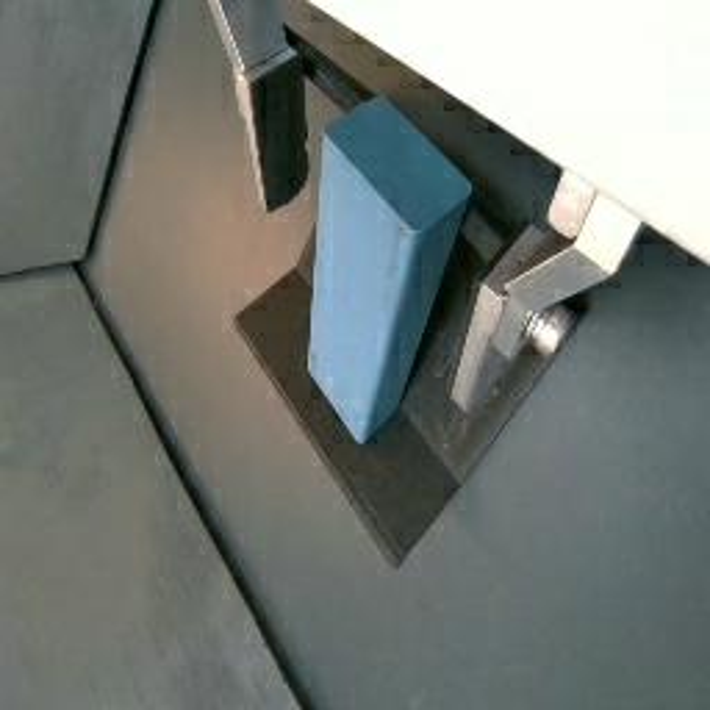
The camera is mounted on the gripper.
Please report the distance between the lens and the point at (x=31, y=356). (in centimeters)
approximately 33.3 centimeters
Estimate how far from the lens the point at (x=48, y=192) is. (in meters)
approximately 0.331 meters
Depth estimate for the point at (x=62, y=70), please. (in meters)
approximately 0.297 meters
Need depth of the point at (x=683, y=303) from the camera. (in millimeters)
approximately 153 millimeters
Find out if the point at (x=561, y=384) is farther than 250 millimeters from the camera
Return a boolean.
false
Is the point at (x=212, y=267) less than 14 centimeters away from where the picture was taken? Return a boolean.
false
